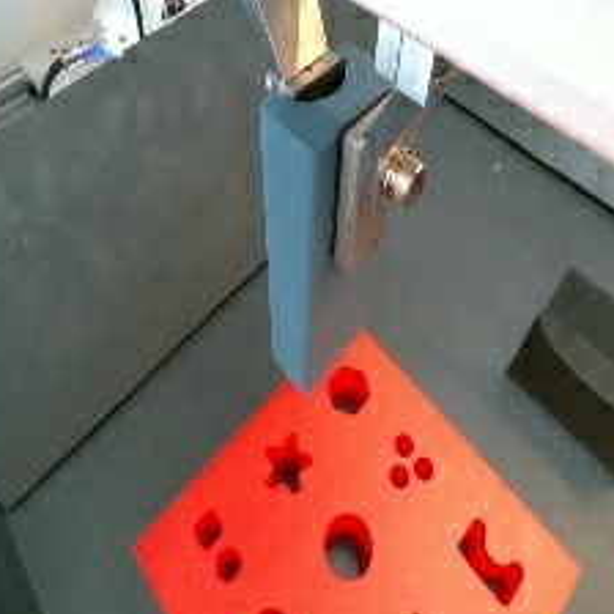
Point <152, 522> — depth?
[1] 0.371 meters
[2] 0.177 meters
1
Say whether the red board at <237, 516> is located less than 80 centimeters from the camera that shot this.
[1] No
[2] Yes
2
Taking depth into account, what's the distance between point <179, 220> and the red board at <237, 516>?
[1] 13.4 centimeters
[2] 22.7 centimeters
2
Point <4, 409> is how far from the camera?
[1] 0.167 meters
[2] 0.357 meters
2
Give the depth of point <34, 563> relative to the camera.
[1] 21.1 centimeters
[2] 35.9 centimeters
2
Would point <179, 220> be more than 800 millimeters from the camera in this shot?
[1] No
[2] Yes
1
